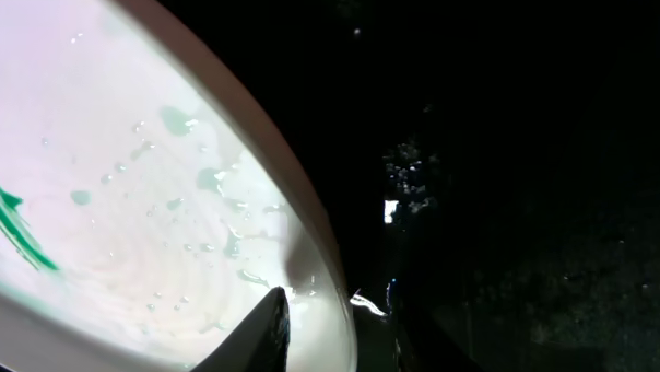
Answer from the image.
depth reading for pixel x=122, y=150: 9.6 cm.
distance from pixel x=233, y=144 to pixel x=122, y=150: 3.5 cm.
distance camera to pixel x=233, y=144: 8.4 cm.
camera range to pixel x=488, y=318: 9.5 cm.
